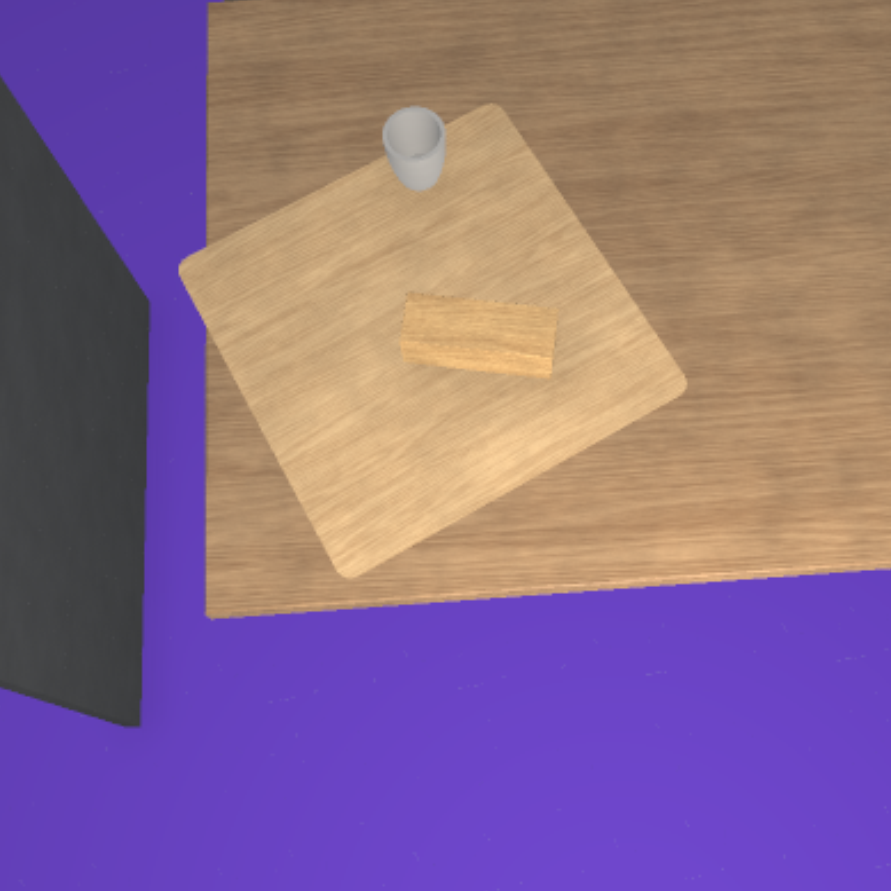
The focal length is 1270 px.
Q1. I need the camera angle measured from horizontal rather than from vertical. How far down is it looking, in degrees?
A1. Roughly 73°

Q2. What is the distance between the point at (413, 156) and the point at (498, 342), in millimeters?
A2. Roughly 230 millimeters

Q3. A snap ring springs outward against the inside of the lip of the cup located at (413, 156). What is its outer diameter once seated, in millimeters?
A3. Roughly 49 millimeters

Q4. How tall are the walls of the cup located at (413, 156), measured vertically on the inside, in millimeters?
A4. Roughly 66 millimeters

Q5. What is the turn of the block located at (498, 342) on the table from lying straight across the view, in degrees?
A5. Roughly 8°

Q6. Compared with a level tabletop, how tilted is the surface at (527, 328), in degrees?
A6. Roughly 0°

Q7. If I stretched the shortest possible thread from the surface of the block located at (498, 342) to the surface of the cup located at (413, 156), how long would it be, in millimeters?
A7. Roughly 120 millimeters

